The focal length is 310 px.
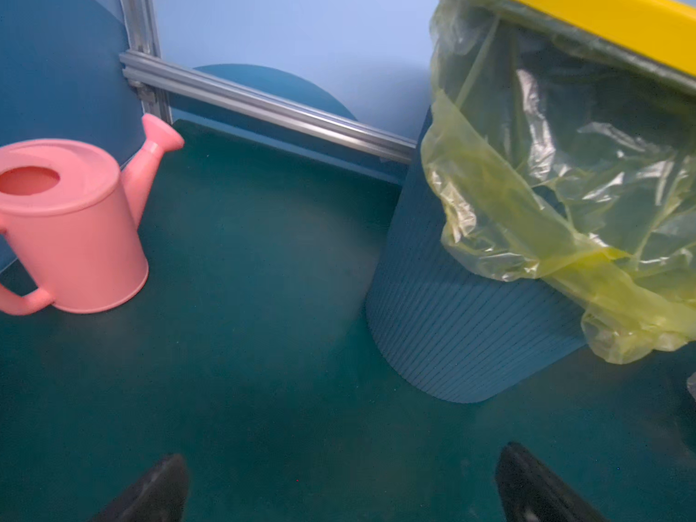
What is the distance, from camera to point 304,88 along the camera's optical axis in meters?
0.518

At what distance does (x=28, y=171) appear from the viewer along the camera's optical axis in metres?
0.242

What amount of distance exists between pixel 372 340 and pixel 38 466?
29.7cm

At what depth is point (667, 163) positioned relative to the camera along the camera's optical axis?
0.441 feet

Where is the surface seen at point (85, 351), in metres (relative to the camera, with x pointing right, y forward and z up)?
(-0.237, 0.265, -0.076)

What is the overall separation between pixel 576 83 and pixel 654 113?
3.0 centimetres

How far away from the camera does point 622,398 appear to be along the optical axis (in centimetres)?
39.8

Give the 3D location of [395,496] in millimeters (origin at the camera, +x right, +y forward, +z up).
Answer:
(41, 255, -189)

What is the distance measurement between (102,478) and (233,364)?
12.0 centimetres

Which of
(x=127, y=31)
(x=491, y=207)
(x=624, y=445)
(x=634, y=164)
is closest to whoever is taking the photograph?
(x=634, y=164)

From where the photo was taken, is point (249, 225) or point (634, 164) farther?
point (249, 225)

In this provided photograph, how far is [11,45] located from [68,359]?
0.304 m

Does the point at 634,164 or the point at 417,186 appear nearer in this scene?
the point at 634,164

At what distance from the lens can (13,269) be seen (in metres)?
0.296

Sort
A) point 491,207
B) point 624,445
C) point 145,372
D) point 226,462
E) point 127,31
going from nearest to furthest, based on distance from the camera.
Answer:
1. point 491,207
2. point 226,462
3. point 145,372
4. point 624,445
5. point 127,31

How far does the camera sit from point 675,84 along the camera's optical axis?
0.385 feet

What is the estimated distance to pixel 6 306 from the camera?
0.239 metres

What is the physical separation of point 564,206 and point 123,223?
327 millimetres

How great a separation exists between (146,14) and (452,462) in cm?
66.9

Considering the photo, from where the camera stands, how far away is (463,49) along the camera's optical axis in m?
0.177

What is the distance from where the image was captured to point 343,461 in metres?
0.262

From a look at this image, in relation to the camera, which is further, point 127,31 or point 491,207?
point 127,31

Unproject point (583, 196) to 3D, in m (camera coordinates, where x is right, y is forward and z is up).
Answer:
(0.108, 0.148, 0.027)
